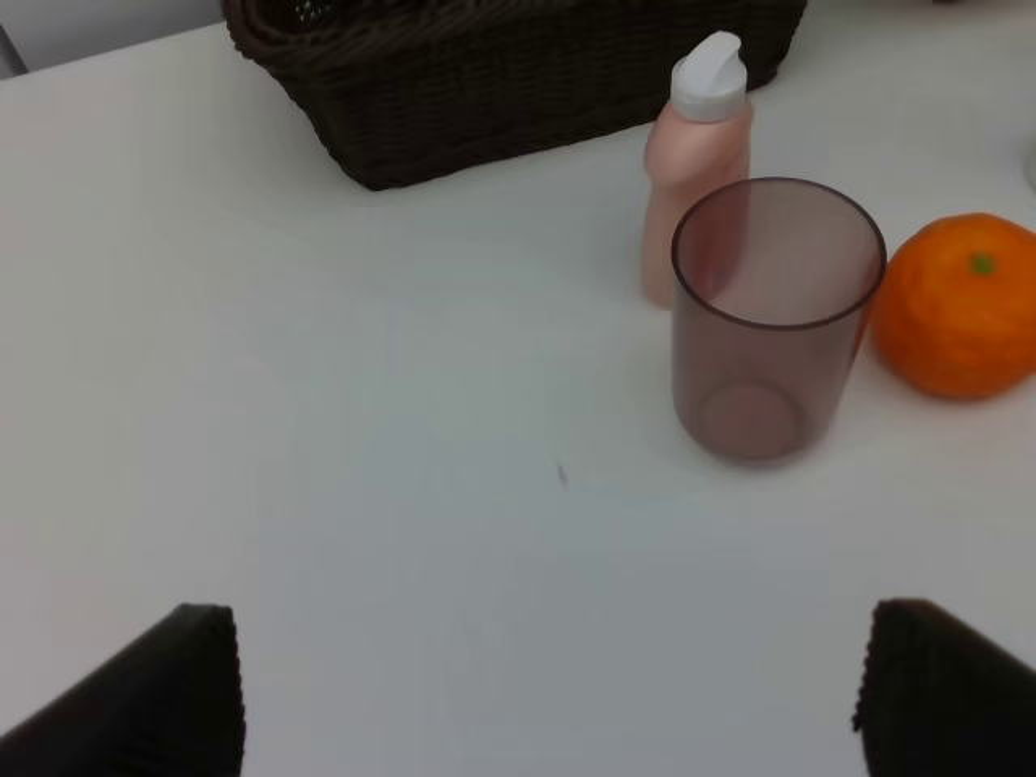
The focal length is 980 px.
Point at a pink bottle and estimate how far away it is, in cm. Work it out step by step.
Position in the image: (696, 162)
Edges: (645, 167), (749, 172)
Size in pixels = √((749 - 645)² + (172 - 167)²) = 104 px
Physical size ≈ 4.5 cm
Distance = focal length × physical size / size in pixels = 980 × 4.5 / 104 = 42.4 cm
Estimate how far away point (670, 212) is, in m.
0.409
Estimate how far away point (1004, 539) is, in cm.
37.5
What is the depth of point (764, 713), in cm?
34.4
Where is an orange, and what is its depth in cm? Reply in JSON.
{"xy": [959, 306], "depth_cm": 38.2}
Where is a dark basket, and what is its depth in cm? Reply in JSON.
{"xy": [518, 83], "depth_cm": 47.7}
